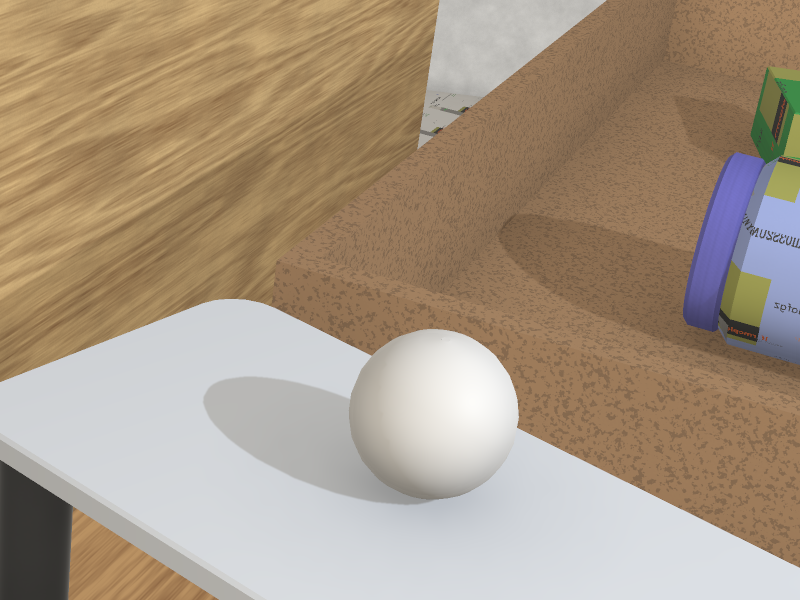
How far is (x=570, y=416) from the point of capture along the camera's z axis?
0.48 meters

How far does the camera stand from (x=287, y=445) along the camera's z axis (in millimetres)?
411

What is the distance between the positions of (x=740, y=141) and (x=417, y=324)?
1.526 feet

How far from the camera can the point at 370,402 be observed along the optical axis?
1.242ft

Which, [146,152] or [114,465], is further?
[146,152]

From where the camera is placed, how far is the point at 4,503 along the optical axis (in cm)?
40.6

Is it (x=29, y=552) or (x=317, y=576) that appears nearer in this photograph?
(x=317, y=576)

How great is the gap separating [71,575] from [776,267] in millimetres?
299

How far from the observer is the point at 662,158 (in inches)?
33.80

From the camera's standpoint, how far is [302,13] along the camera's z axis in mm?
991

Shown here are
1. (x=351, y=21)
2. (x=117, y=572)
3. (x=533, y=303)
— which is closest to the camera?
(x=117, y=572)

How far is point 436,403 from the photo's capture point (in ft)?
1.22

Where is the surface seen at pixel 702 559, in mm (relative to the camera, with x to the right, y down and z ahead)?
(76, 65, 389)

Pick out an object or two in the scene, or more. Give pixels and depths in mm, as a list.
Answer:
- jar [750, 258]: 609 mm

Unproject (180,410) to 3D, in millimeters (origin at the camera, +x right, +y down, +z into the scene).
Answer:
(-59, 30, 419)

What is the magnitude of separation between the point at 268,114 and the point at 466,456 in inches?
25.10

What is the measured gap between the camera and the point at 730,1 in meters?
1.00

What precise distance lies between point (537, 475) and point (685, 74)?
645 millimetres
